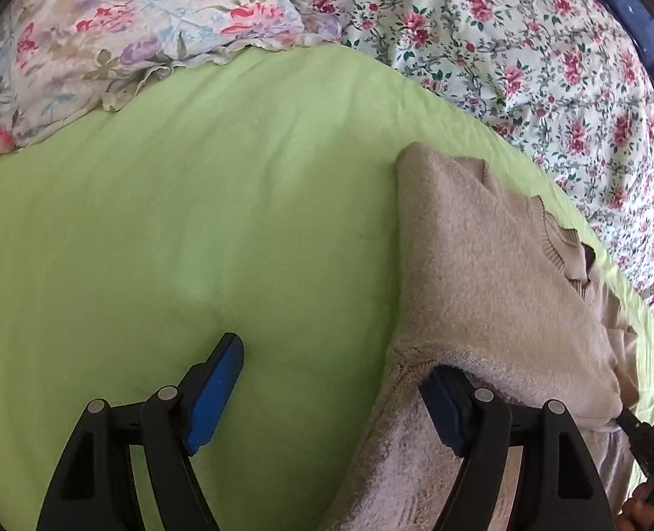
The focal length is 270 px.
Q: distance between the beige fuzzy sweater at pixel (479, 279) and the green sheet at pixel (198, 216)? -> 0.151 m
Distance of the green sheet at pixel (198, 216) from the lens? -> 0.132 m
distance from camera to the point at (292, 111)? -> 0.194 m
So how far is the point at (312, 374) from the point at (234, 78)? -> 0.248 m
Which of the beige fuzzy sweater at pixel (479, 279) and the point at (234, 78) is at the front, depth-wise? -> the beige fuzzy sweater at pixel (479, 279)
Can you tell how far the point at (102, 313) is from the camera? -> 0.092 m
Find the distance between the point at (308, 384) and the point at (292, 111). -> 0.194 m
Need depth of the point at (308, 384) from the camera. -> 0.108 m
